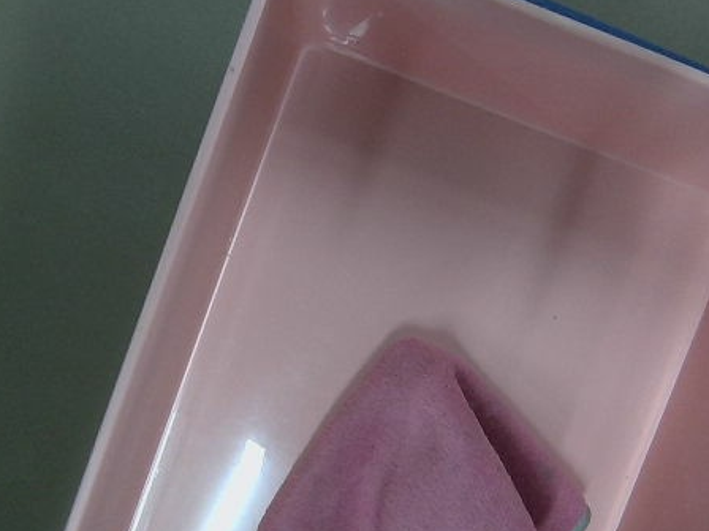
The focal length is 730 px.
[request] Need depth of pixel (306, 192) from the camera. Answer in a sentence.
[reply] The z-distance from the camera to pixel (306, 192) is 337 millimetres.
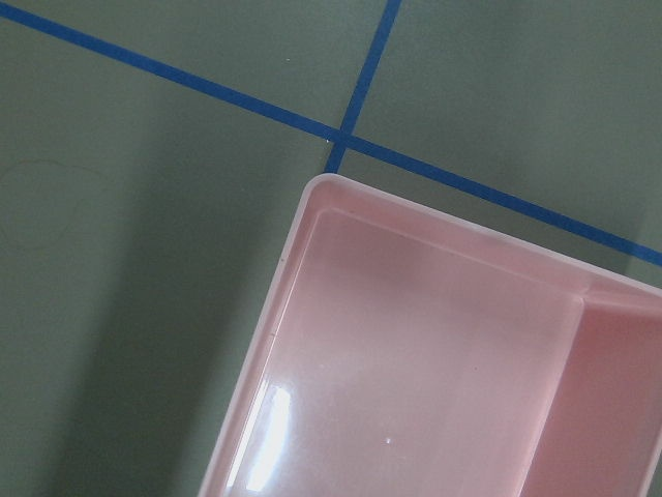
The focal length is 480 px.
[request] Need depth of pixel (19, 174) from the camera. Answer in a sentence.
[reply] The z-distance from the camera to pixel (19, 174) is 357 millimetres.
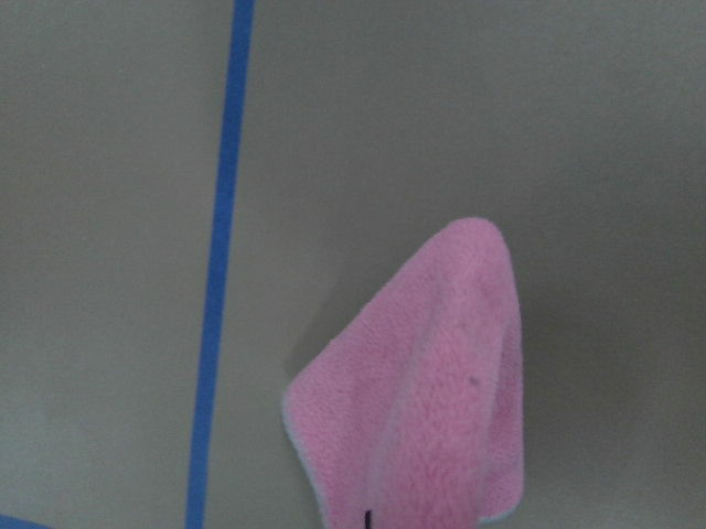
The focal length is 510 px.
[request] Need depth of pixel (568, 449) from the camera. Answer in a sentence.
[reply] The z-distance from the camera to pixel (568, 449) is 213 millimetres.
